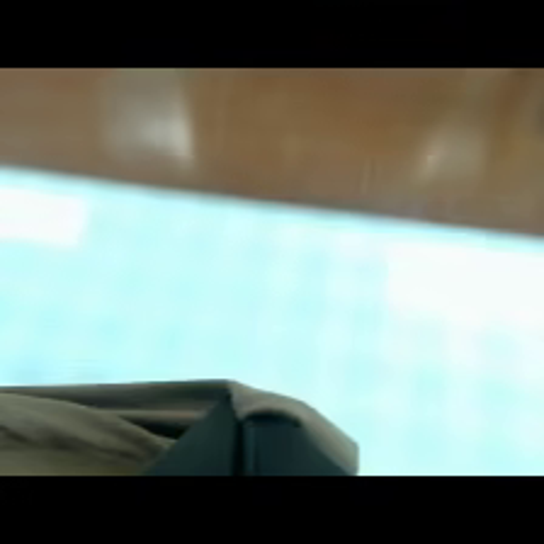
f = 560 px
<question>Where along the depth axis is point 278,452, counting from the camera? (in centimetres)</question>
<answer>14cm.</answer>
